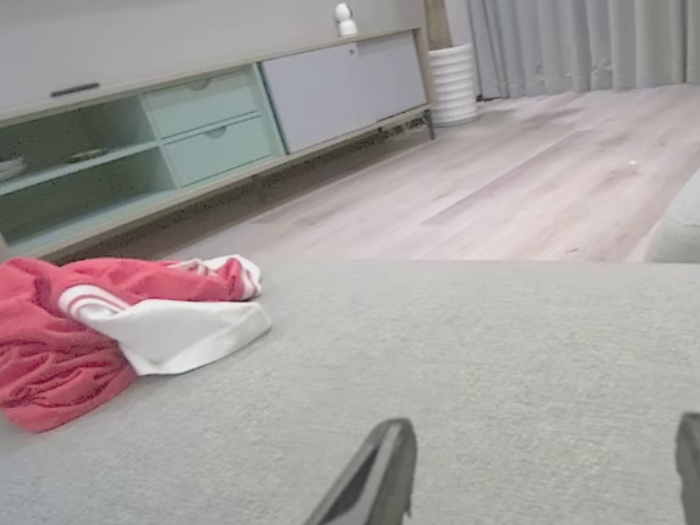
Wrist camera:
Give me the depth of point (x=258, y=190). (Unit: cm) 294.6 centimetres or so.
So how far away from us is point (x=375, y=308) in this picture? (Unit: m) I'd say 0.458 metres.
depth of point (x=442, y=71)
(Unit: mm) About 3519 millimetres from the camera.
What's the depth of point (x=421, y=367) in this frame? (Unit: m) About 0.352 metres from the camera.
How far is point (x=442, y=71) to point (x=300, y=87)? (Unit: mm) My estimate is 1078 millimetres.
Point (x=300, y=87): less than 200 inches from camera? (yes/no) Yes
